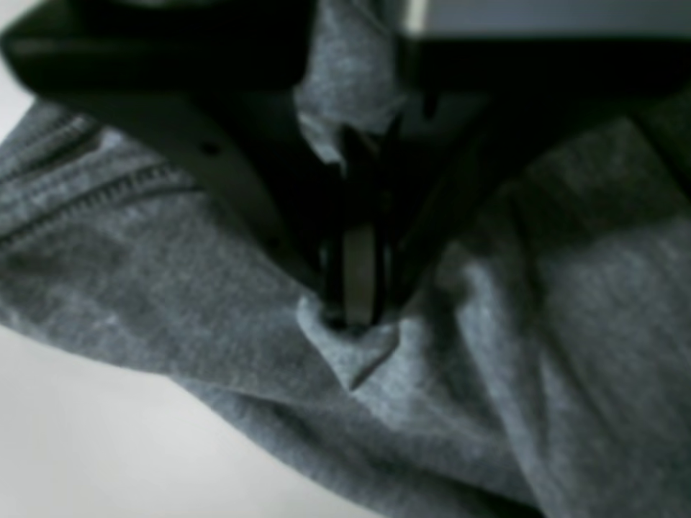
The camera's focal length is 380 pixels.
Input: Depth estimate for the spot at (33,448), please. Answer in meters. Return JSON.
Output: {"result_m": 0.177}
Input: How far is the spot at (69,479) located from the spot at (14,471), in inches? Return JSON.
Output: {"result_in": 1.2}
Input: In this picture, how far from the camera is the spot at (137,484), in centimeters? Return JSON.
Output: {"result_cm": 17.2}
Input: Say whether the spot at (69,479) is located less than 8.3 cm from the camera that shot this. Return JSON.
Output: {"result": false}
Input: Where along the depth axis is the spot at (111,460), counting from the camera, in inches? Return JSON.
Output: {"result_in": 6.8}
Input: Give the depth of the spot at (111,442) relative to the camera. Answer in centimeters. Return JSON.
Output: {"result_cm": 17.2}
